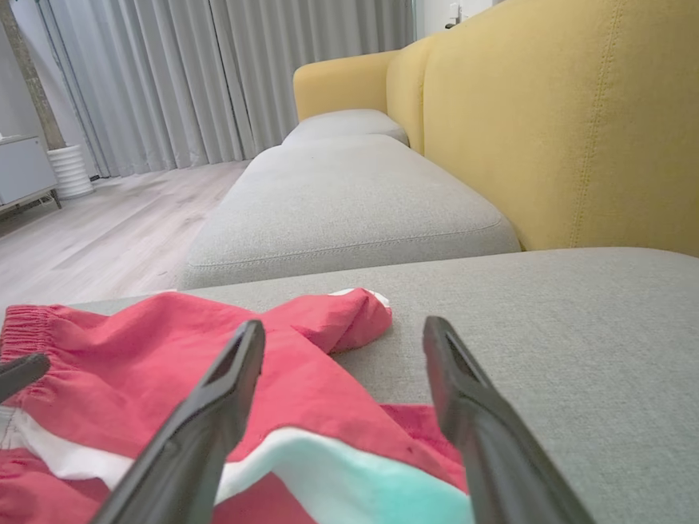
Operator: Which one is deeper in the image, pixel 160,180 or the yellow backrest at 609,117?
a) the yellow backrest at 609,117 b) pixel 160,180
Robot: b) pixel 160,180
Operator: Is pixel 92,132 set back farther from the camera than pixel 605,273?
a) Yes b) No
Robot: a) Yes
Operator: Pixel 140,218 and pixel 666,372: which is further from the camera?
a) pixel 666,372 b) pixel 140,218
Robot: b) pixel 140,218
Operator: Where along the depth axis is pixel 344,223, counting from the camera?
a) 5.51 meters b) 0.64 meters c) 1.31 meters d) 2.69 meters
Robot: b) 0.64 meters
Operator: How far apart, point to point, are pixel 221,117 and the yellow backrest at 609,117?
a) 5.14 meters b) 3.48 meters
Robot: b) 3.48 meters
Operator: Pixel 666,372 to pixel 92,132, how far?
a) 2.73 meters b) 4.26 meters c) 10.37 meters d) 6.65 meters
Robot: b) 4.26 meters
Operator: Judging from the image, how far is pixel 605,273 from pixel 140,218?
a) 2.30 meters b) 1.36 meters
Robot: a) 2.30 meters
